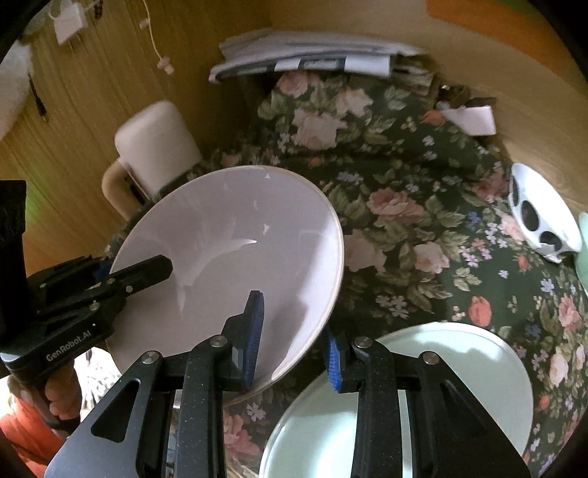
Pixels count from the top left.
Q1. Estimate how far from the lens the spot at pixel (x=248, y=127) is. Report lengths in mm.
A1. Roughly 261 mm

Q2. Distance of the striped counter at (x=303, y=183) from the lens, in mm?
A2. Not in the image

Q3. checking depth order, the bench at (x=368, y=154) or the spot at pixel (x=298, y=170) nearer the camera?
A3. Not in this picture

